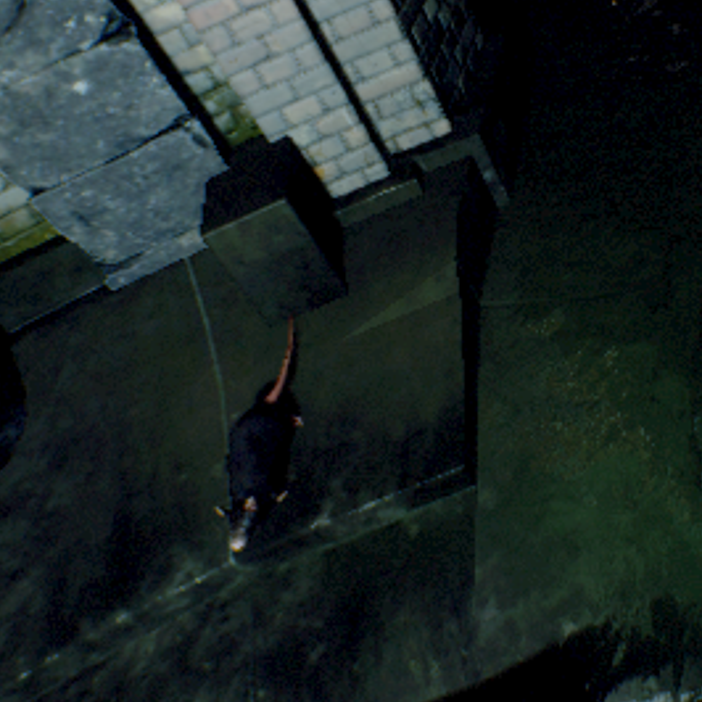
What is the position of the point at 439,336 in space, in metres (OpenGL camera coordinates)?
(0.32, 0.06, -2.99)

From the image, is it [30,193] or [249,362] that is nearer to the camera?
[249,362]

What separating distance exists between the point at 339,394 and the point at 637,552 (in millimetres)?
1187

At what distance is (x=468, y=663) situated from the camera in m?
2.31

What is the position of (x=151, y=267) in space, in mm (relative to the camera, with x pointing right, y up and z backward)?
(-756, 357, -3634)

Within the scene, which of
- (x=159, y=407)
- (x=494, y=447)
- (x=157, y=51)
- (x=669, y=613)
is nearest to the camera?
(x=669, y=613)

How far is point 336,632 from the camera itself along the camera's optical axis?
2597mm

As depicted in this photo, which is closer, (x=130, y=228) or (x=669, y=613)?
(x=669, y=613)

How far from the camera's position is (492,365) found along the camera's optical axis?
3.01 m

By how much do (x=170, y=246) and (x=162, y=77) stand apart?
707 millimetres

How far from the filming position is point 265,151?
11.0 ft

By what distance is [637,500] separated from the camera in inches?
95.3

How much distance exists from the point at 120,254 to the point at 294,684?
5.96ft

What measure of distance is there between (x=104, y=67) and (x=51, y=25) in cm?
20

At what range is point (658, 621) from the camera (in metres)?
2.17

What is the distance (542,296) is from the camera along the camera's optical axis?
125 inches

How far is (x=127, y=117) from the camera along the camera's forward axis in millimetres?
3225

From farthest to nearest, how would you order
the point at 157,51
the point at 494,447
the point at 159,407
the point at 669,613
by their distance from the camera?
the point at 159,407, the point at 157,51, the point at 494,447, the point at 669,613

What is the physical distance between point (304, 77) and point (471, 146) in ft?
2.38

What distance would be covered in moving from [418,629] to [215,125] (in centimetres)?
207

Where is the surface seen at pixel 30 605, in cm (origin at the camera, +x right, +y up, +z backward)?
(-97, -79, -315)

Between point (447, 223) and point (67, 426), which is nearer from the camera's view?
point (447, 223)

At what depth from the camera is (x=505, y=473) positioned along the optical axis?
105 inches
